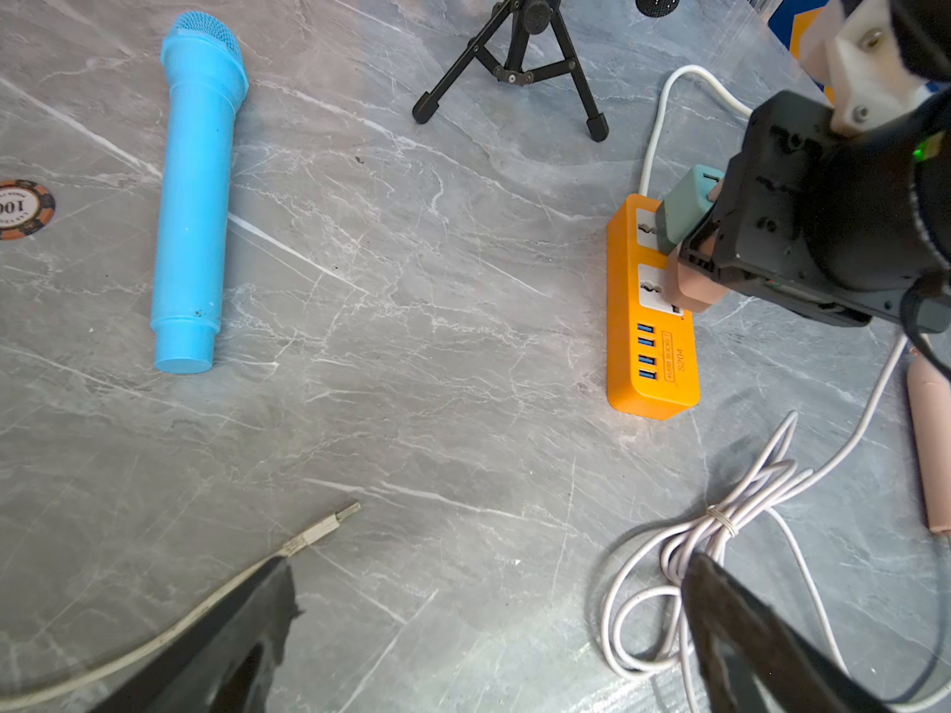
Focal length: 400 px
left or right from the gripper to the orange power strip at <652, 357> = Right
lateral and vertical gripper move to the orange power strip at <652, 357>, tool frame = Right by 10.6 cm; down by 3.5 cm
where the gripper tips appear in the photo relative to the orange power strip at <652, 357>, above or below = Below
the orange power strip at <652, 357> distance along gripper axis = 16.9 cm
